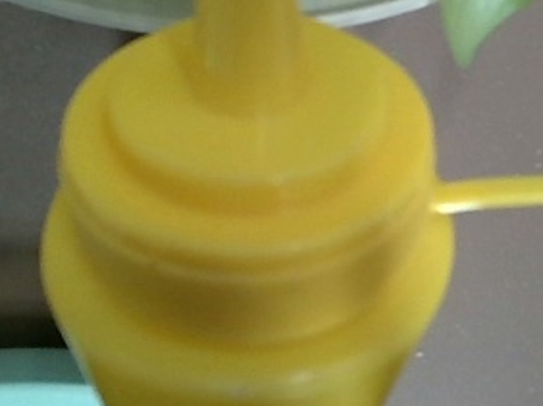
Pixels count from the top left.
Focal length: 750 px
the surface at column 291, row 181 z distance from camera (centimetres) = 7.3
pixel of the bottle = column 247, row 224
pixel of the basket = Not in view
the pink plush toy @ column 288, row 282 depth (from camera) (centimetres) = Not in view
